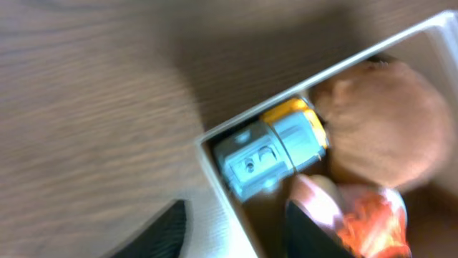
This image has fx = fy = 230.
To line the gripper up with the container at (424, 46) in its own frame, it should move 22 centimeters right and 4 centimeters up.
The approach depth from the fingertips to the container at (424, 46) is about 20 centimeters.
